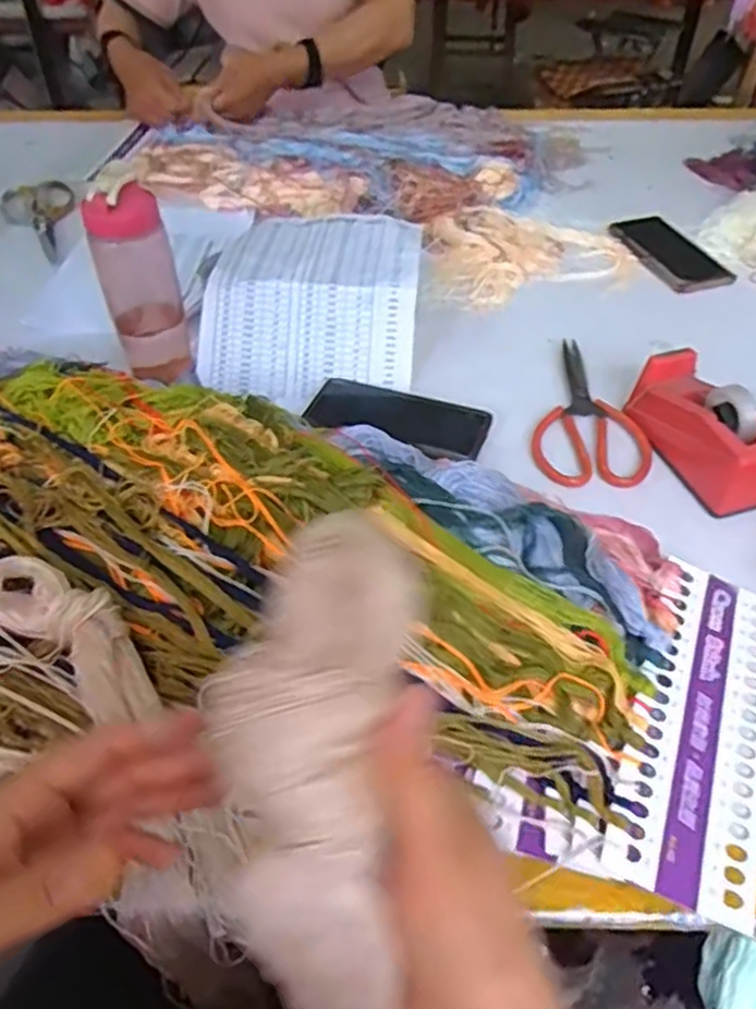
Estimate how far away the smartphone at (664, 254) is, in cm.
89.4
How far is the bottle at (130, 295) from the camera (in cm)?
68.6
